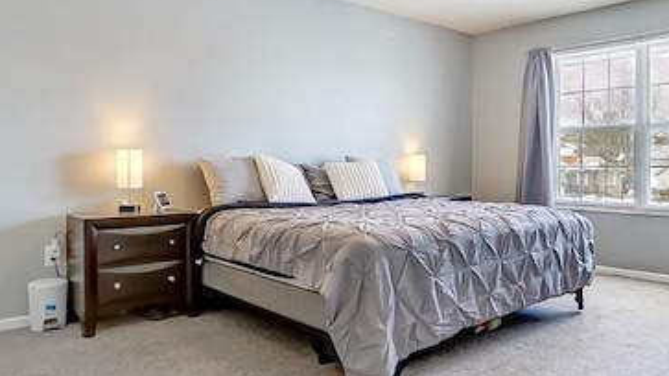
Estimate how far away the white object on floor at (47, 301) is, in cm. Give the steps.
Opposite edges: (46, 277), (46, 330)
Actual span: about 33.2 cm
Span in pixels = 330 - 277 = 53 px
Focal length: about 550 px
Distance = focal length * actual span / span in pixels = 550 * 33.2 / 53 = 344.5 cm
